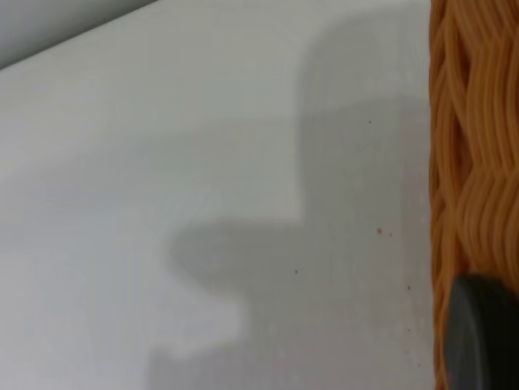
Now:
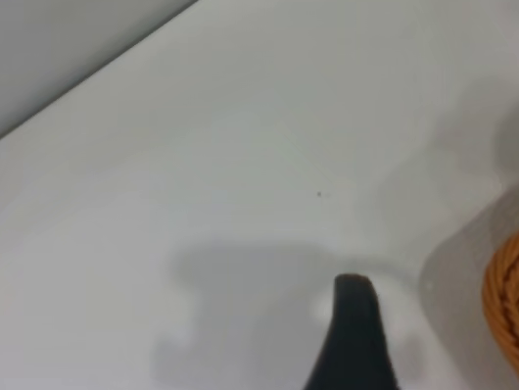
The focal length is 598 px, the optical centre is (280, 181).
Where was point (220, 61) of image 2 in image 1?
[286, 26]
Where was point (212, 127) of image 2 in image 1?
[257, 107]
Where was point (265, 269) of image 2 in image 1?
[287, 305]
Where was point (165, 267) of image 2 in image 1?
[159, 272]
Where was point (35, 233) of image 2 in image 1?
[5, 193]
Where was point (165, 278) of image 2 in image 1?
[156, 288]
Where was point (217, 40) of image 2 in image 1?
out of view
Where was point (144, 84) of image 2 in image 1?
[184, 35]
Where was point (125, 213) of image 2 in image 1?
[124, 191]
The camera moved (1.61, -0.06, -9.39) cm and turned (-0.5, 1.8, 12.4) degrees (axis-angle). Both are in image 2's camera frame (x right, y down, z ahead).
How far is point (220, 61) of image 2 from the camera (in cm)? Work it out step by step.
In image 1: (286, 26)
Lens distortion: small
With the camera's turn undone = (286, 26) rotated by (0.5, -1.8, -12.4) degrees = (233, 25)
Parallax in y = 25 - 61 = -36 px
Pixels from centre = 25 - 181 = -156 px
Depth = (focal length * move down - pixels from centre * move ahead) / parallax = (598 * (-0.06) - (-156) * (-9.39)) / (-36) = (-35.88 - 1464.84) / (-36) = -1500.72 / (-36) = 41.7 cm
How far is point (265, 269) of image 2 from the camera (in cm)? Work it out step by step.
In image 1: (287, 305)
Lens distortion: small
With the camera's turn undone = (287, 305) rotated by (0.5, -1.8, -12.4) degrees = (294, 297)
Parallax in x = 294 - 265 = 29 px
Pixels from centre = 294 - 280 = 14 px
Depth = (focal length * move right - pixels from centre * move ahead) / parallax = (598 * 1.61 - 14 * (-9.39)) / 29 = (962.78 - (-131.46)) / 29 = 1094.24 / 29 = 37.7 cm
